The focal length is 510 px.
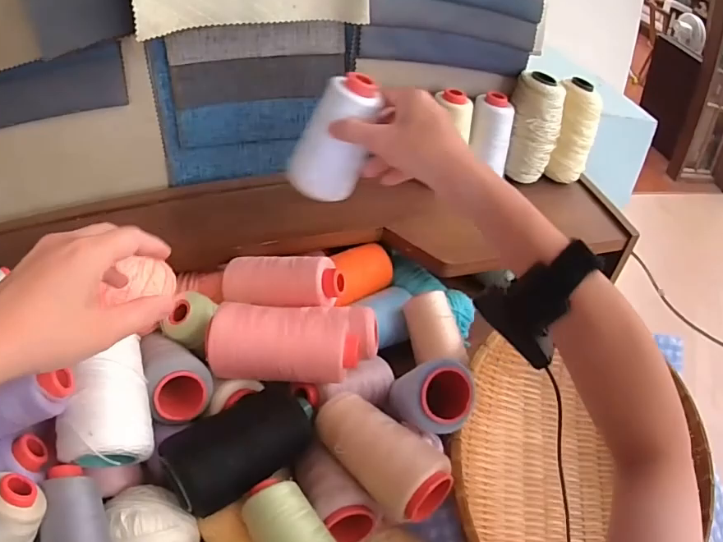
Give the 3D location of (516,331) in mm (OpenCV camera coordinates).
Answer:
(111, 39, 345)

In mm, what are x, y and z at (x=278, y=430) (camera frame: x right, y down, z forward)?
(-52, 105, 319)

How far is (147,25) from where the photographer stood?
35.4 centimetres

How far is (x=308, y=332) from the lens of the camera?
350mm

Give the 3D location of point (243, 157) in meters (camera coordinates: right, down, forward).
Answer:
(-0.126, -0.127, 0.540)

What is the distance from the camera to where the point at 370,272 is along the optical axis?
50.2 cm

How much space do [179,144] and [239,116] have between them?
0.071 metres

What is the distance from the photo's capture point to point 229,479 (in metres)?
0.299

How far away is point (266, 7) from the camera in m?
0.407

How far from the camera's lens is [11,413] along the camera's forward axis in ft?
0.790

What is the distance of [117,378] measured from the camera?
296mm

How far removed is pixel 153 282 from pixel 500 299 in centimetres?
27.1

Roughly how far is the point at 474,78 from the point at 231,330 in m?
0.415

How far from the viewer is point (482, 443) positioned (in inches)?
17.25

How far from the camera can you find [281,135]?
0.532 metres
